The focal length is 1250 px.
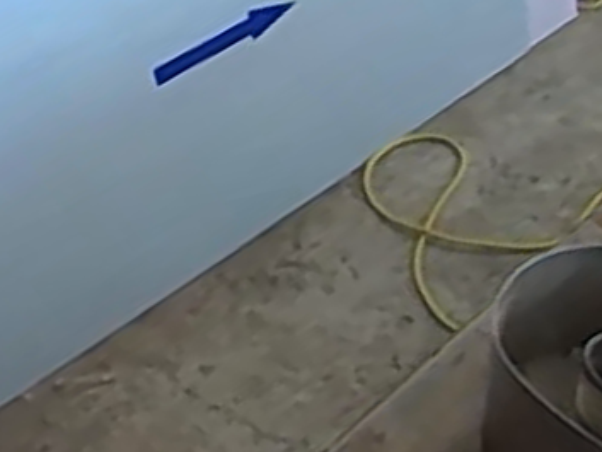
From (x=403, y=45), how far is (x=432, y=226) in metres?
0.30

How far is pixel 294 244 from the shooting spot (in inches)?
65.46

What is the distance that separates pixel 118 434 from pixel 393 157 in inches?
23.67

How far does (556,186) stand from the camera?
1.76 meters

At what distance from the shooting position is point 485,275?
5.251ft

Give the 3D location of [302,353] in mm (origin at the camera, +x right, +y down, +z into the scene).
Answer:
(2, 151, 1484)

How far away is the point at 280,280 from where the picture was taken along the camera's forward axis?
5.289ft

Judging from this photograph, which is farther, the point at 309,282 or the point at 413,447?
the point at 309,282

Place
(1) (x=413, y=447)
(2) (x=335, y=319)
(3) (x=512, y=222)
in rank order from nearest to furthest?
(1) (x=413, y=447) < (2) (x=335, y=319) < (3) (x=512, y=222)

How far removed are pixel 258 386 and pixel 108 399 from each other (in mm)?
174

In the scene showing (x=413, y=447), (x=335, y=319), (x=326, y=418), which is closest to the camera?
(x=413, y=447)

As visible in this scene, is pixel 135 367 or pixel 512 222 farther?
pixel 512 222

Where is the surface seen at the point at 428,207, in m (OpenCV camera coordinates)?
(0.174, -0.026, 1.705)

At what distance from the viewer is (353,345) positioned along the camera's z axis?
1.51 m

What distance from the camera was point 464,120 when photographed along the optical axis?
1857mm

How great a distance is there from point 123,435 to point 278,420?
0.17 metres

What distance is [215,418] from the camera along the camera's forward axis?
1.43m

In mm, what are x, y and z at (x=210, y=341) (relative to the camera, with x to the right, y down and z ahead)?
(-108, 139, 1508)

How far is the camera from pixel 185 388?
1.47 metres

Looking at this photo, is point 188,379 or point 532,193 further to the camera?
point 532,193

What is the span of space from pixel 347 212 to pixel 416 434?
128.1 centimetres

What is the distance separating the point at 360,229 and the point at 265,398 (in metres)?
0.33

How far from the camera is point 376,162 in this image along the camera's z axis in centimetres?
176.3
